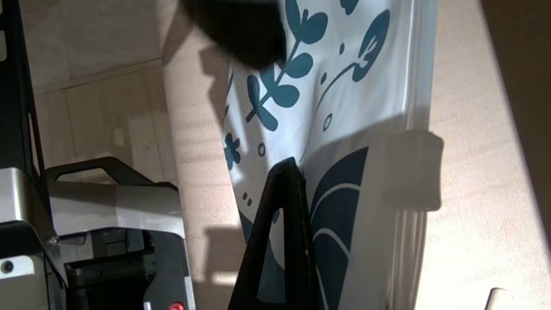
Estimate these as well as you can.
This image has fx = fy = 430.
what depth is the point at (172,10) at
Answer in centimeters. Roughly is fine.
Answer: 30 centimeters
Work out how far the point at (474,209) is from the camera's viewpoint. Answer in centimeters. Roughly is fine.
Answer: 25 centimeters
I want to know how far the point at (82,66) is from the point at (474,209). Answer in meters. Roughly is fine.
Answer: 1.14 meters
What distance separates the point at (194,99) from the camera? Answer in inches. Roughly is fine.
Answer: 11 inches
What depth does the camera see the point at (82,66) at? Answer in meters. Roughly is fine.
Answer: 1.16 meters
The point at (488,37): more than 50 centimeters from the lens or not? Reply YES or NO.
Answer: NO
